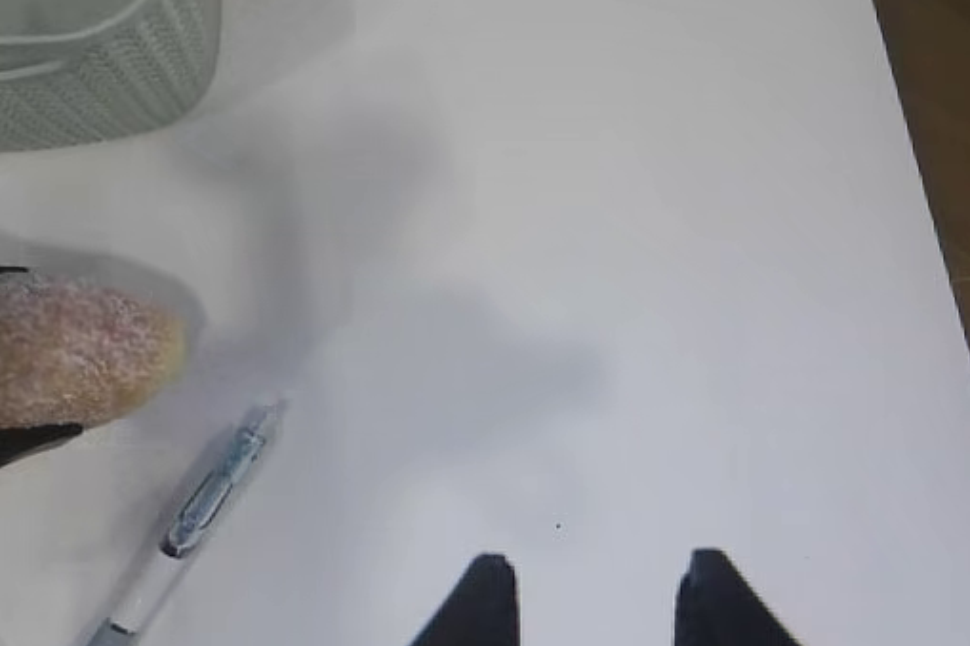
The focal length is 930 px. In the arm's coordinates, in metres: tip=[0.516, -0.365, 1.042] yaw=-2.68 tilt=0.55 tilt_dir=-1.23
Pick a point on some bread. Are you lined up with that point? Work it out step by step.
Bread: at (79, 351)
Where the gripper would land: (534, 519)
Error right in the picture ≈ -0.156 m
Error up in the picture ≈ 0.059 m
Picture right, in the arm's axes = (cos(yaw), sin(yaw)) = (cos(-2.68), sin(-2.68)) = (-0.895, -0.445)
Picture up, in the arm's axes = (-sin(yaw), cos(yaw)) = (0.445, -0.895)
Move = error right × picture right + error up × picture up = -0.156 × (-0.895, -0.445) + 0.059 × (0.445, -0.895) = (0.166, 0.017) m
New position = tip + move = (0.516, -0.365) + (0.166, 0.017) = (0.682, -0.348) m
Length of the move = √(0.166² + 0.017²) = 0.167 m
Lined up (within 0.02 m)? 0.167 ≥ 0.02, so no
